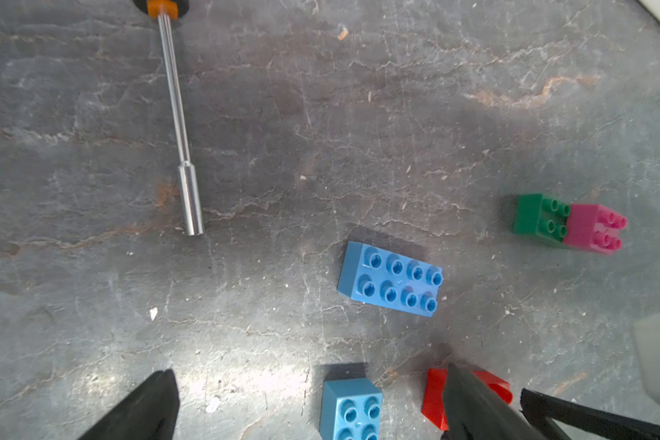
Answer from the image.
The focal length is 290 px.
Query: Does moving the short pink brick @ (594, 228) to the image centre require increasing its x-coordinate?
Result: no
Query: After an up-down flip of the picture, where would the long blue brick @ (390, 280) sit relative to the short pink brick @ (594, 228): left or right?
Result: left
